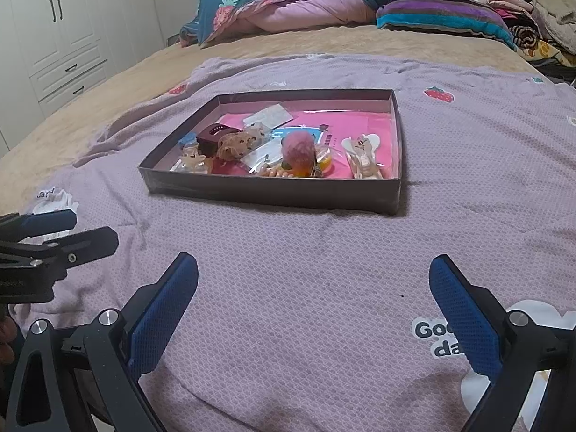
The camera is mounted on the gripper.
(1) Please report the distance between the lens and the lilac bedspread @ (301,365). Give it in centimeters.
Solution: 15.7 cm.
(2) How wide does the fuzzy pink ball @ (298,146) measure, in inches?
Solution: 1.2 in.
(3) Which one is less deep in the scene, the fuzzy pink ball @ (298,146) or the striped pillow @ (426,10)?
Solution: The fuzzy pink ball.
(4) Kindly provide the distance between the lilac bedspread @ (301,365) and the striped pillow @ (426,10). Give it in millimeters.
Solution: 1273 mm.
